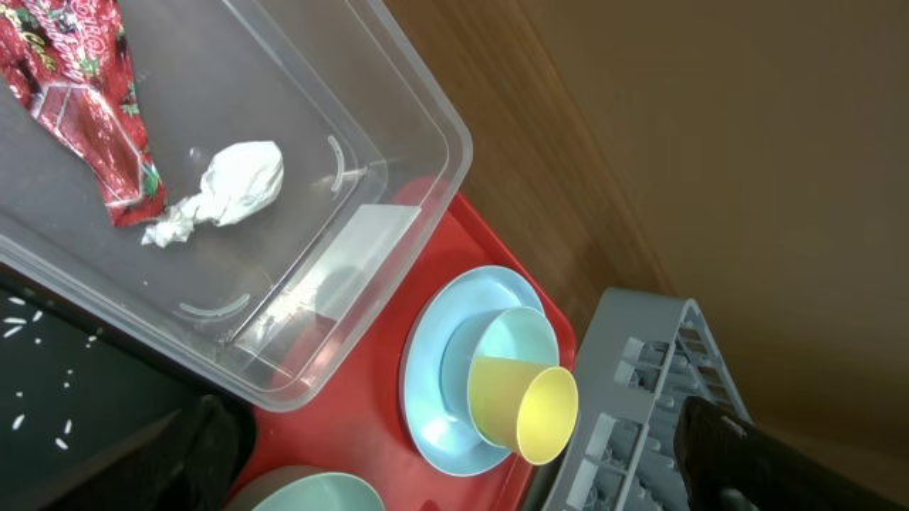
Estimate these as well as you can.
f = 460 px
Looking at the picture, what's the actual width of the yellow cup? Answer in a sentence.
A grasp on the yellow cup requires a jaw opening of about 89 millimetres.

The crinkled red printed wrapper at [64, 51] to the blue plate at [490, 288], how far? Answer in a sentence.
The distance separating the crinkled red printed wrapper at [64, 51] and the blue plate at [490, 288] is roughly 327 millimetres.

